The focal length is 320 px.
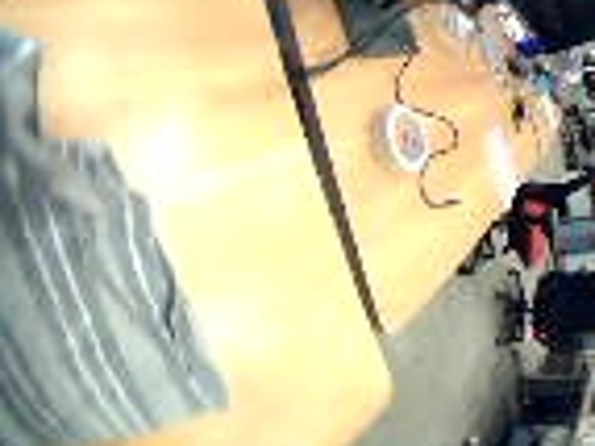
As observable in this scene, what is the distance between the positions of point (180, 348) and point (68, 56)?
0.285 meters

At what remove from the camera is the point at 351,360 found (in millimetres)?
413

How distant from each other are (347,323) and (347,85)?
0.340 m

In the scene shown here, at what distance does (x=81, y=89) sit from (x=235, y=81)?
0.519 feet

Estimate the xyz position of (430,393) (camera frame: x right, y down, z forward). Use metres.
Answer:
(0.708, 1.015, 1.700)

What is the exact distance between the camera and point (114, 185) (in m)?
0.263

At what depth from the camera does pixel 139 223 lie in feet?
0.903

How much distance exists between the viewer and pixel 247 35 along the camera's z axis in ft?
1.087

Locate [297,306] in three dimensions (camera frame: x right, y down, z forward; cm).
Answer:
(-0.1, 9.5, 37.3)

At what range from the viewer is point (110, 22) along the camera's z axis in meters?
0.255

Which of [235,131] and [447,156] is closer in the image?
[235,131]

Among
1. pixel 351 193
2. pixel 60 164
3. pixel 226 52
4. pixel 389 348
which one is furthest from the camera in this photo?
pixel 389 348

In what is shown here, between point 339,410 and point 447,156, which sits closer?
point 339,410

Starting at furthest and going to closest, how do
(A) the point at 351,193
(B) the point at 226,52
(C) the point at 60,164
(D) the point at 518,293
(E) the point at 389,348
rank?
(D) the point at 518,293 > (E) the point at 389,348 > (A) the point at 351,193 > (B) the point at 226,52 > (C) the point at 60,164

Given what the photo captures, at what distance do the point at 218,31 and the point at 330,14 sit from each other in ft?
0.627

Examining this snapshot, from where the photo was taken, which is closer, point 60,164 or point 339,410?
point 60,164

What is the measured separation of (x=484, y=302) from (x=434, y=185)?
1819 millimetres

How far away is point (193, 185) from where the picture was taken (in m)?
0.305

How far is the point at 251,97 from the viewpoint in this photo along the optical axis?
334 millimetres

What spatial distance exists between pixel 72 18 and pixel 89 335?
0.289 m

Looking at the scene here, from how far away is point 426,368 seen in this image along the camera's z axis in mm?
1685

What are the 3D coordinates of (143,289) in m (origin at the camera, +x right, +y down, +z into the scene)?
(-0.133, 0.063, 0.276)

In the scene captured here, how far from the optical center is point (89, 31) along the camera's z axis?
0.246 m
